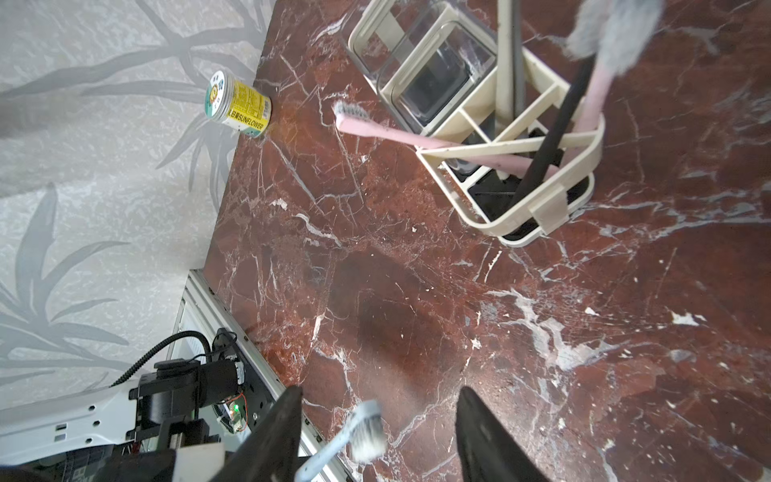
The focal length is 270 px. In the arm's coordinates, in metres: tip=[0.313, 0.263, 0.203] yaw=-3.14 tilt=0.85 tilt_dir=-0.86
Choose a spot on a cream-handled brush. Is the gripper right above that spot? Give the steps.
Cream-handled brush: pixel (506, 62)
Going straight down, the gripper lands at: (503, 329)
Gap right in the image ~ 0.036 m
Gap up in the image ~ 0.150 m
Image right, in the arm's axes = (cos(yaw), sin(yaw)) = (cos(-3.14), sin(-3.14)) = (-1.000, -0.002)
Image up, in the arm's axes = (-sin(yaw), cos(yaw)) = (0.002, -1.000)
Move = gap right * image right + gap up * image up = 0.036 * (-1.000, -0.002) + 0.150 * (0.002, -1.000) = (-0.036, -0.150) m
Goal = tip + move = (0.313, 0.263) + (-0.036, -0.150) = (0.277, 0.113) m
Length of the move = sqrt((-0.036)**2 + (-0.150)**2) = 0.154 m
Lined up (within 0.02 m)? 0.154 >= 0.02, so no
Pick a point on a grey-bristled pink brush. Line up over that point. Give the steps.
Grey-bristled pink brush: pixel (596, 95)
Going straight down, the gripper lands at: (503, 329)
Gap right in the image ~ 0.071 m
Gap up in the image ~ 0.108 m
Image right, in the arm's axes = (cos(yaw), sin(yaw)) = (cos(-3.14), sin(-3.14)) = (-1.000, -0.002)
Image up, in the arm's axes = (-sin(yaw), cos(yaw)) = (0.002, -1.000)
Move = gap right * image right + gap up * image up = 0.071 * (-1.000, -0.002) + 0.108 * (0.002, -1.000) = (-0.071, -0.108) m
Goal = tip + move = (0.313, 0.263) + (-0.071, -0.108) = (0.242, 0.155) m
Length of the move = sqrt((-0.071)**2 + (-0.108)**2) = 0.129 m
Already lined up (within 0.02 m)? 0.129 >= 0.02, so no
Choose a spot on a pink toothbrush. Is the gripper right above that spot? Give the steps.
Pink toothbrush: pixel (367, 126)
Going straight down, the gripper lands at: (503, 329)
Gap right in the image ~ -0.036 m
Gap up in the image ~ 0.125 m
Image right, in the arm's axes = (cos(yaw), sin(yaw)) = (cos(-3.14), sin(-3.14)) = (-1.000, -0.002)
Image up, in the arm's axes = (-sin(yaw), cos(yaw)) = (0.002, -1.000)
Move = gap right * image right + gap up * image up = -0.036 * (-1.000, -0.002) + 0.125 * (0.002, -1.000) = (0.036, -0.125) m
Goal = tip + move = (0.313, 0.263) + (0.036, -0.125) = (0.349, 0.138) m
Length of the move = sqrt(0.036**2 + (-0.125)**2) = 0.130 m
Lined up (within 0.02 m)? 0.130 >= 0.02, so no
